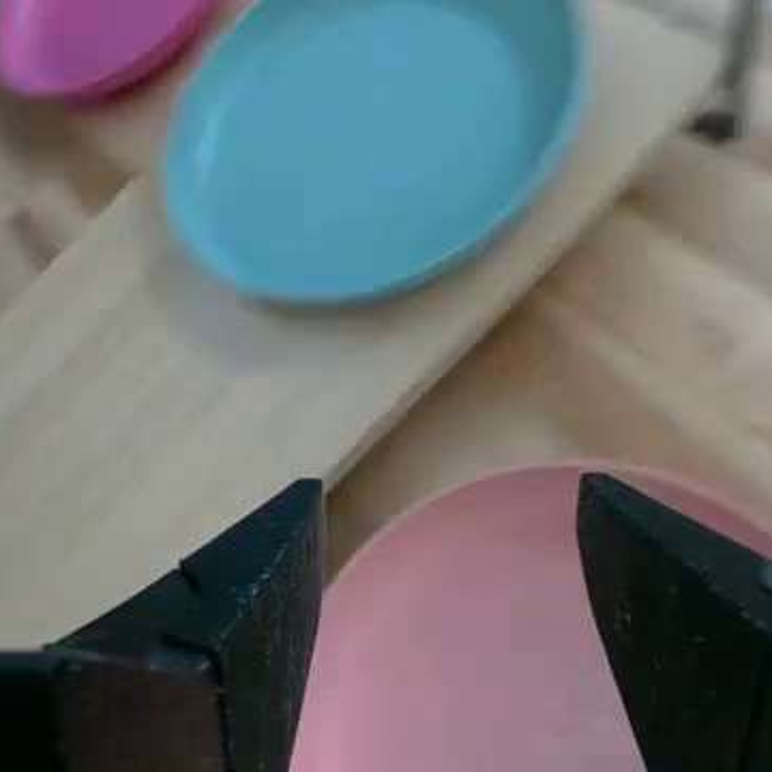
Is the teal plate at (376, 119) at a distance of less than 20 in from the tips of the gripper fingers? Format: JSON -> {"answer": true}
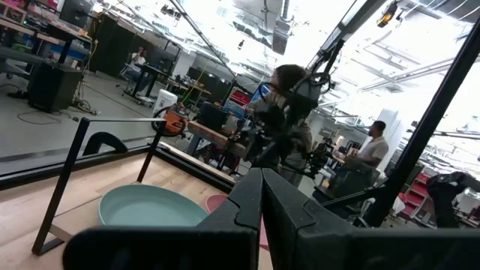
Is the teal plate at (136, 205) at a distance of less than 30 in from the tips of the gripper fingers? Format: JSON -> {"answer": true}
